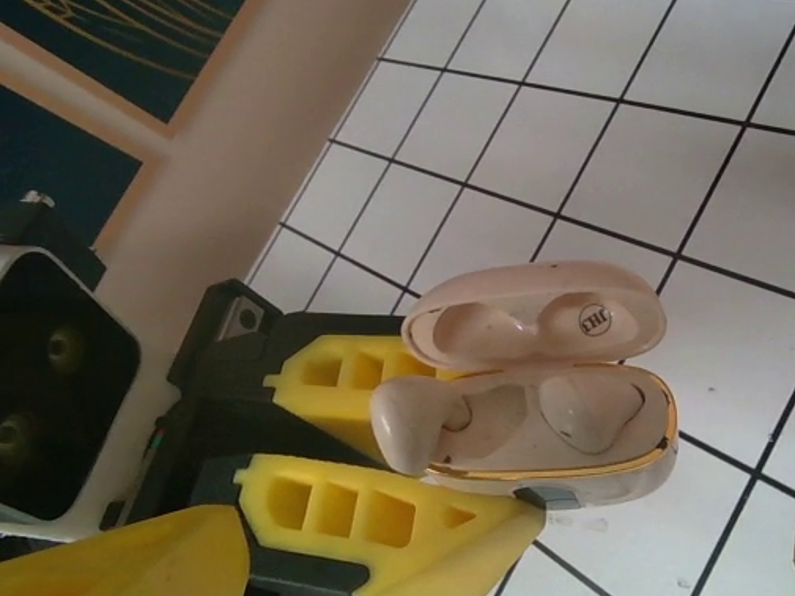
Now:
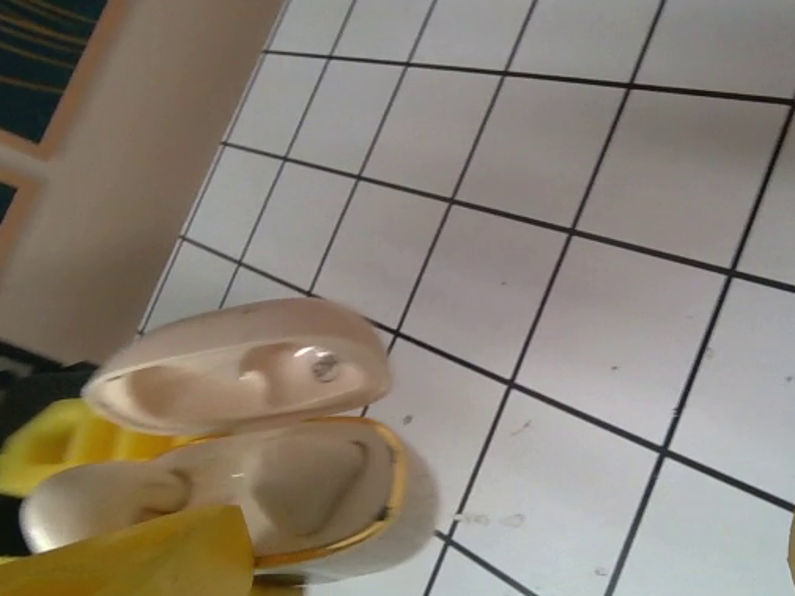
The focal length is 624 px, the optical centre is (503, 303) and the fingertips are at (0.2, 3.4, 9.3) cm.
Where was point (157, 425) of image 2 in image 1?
[438, 359]
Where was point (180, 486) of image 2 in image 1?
[467, 410]
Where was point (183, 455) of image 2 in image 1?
[467, 384]
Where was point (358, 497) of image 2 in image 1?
[639, 428]
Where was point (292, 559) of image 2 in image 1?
[573, 473]
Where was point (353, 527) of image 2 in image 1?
[637, 451]
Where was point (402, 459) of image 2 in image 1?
[671, 403]
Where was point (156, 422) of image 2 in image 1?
[439, 356]
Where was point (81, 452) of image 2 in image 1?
[348, 380]
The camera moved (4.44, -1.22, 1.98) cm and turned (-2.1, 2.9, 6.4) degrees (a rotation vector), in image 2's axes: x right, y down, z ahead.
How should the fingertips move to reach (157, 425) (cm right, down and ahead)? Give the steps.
Match in image 1: (438, 359)
Lens distortion: small
With the camera's turn undone = (438, 359) rotated by (2.1, -2.9, -6.4) degrees = (412, 345)
Shift in x = 412 - 157 = 255 px
Pixels from centre = 412 - 503 = -91 px
Depth = (focal length · move right - pixels from centre · move ahead) / shift = (624 · 4.44 - (-91) · 1.98) / 255 = (2770.56 - (-180.18)) / 255 = 2950.74 / 255 = 11.6 cm
Right of the camera = (x - centre x) · depth / focal length = (157 - 503) · 11.6 / 624 = -6.4 cm
Down from the camera = (y - centre y) · depth / focal length = (425 - 303) · 11.6 / 624 = 2.3 cm
Offset = (right, down, depth) - fingertips = (-6.4, 2.3, 11.6) - (0.2, 3.4, 9.3) = (-6.6, -1.1, 2.3) cm
If I closed now, would that point be between the fingertips? no
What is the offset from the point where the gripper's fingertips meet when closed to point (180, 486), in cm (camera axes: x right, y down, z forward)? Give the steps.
Match in image 1: (467, 410)
Lens distortion: small
With the camera's turn undone = (467, 410) rotated by (2.1, -2.9, -6.4) degrees = (446, 392)
Shift in x = 446 - 180 = 266 px
Pixels from centre = 446 - 503 = -57 px
Depth = (focal length · move right - pixels from centre · move ahead) / shift = (624 · 4.44 - (-57) · 1.98) / 266 = (2770.56 - (-112.86)) / 266 = 2883.42 / 266 = 10.8 cm
Right of the camera = (x - centre x) · depth / focal length = (180 - 503) · 10.8 / 624 = -5.6 cm
Down from the camera = (y - centre y) · depth / focal length = (486 - 303) · 10.8 / 624 = 3.2 cm
Offset = (right, down, depth) - fingertips = (-5.6, 3.2, 10.8) - (0.2, 3.4, 9.3) = (-5.8, -0.2, 1.5) cm
If I closed now, would that point be between the fingertips? no
